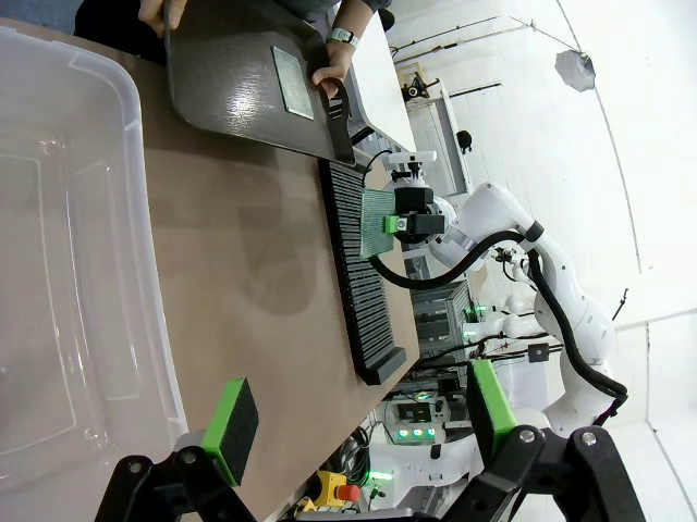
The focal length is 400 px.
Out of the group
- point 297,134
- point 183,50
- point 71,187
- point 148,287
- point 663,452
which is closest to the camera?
point 148,287

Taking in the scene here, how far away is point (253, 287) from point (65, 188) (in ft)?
0.926

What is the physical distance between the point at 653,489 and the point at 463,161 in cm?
357.8

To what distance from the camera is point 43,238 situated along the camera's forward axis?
26.2cm

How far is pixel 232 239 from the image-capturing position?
0.498 m

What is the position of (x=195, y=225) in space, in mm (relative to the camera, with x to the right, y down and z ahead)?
(-181, -49, 441)

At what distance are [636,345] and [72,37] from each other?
178.70 inches

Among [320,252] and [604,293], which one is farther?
[604,293]

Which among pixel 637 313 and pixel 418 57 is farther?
pixel 418 57

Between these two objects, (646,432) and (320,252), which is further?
(646,432)

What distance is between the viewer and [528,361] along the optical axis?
2308 mm

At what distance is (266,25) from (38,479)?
66.2 cm

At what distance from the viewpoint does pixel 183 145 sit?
43.8 centimetres

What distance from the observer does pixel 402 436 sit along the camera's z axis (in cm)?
279.9

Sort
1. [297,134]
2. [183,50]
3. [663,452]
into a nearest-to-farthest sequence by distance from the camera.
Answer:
[183,50], [297,134], [663,452]

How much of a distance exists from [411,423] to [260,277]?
104.92 inches

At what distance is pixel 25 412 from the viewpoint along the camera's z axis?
218 millimetres

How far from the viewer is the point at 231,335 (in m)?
0.465

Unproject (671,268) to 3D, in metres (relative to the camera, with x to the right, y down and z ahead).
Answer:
(3.220, 0.012, 2.999)

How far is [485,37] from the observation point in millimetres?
3431

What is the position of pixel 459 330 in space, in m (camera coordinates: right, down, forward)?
(0.754, 0.433, 2.604)

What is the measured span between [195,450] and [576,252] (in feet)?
13.227

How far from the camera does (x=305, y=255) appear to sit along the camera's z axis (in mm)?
660
